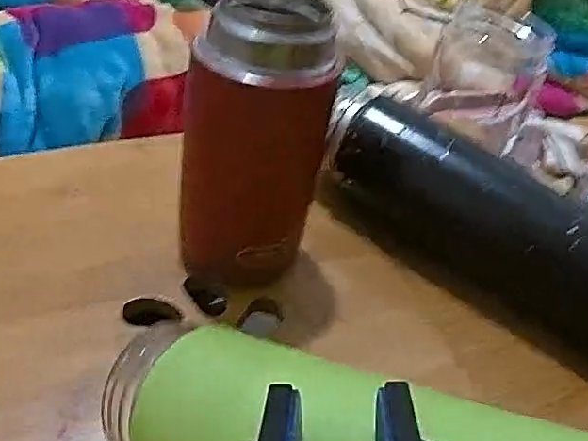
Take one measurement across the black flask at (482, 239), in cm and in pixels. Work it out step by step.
True span ≈ 6.9 cm
Edge pixels: (458, 280), (526, 169)
Apparent span = √((526 - 458)² + (280 - 169)²) = 130 px
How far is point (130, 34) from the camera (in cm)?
48.9
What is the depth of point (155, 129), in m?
0.496
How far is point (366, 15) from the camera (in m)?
0.652
